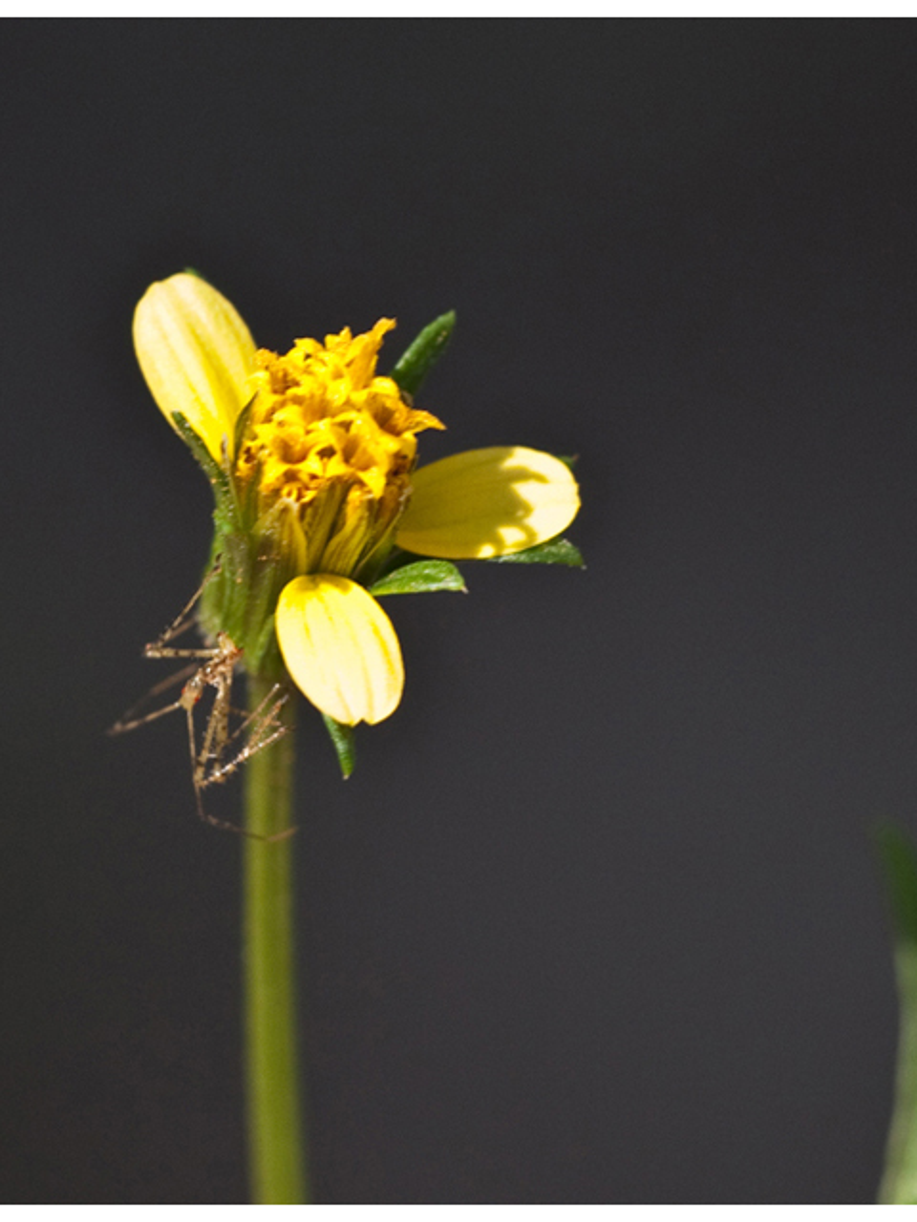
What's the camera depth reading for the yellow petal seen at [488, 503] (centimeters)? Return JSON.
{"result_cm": 5.3}
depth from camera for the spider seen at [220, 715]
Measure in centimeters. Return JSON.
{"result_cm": 5.4}
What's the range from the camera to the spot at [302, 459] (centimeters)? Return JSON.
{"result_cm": 5.2}
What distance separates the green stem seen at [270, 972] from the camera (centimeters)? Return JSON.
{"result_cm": 5.1}
